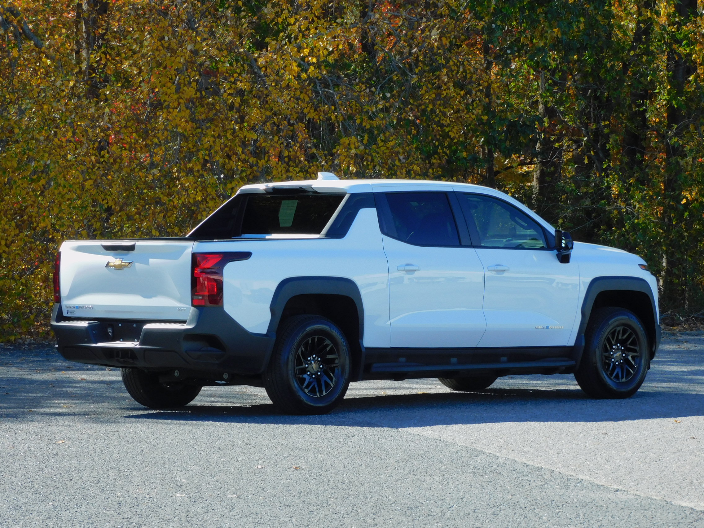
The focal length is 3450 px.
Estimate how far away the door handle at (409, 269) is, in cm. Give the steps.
Endpoints: (396, 268), (420, 268)
True size ≈ 19.4 cm
Apparent size = 420 - 396 = 24 px
Distance from the camera = focal length * true size / apparent size = 3450 * 19.4 / 24 = 2788.8 cm
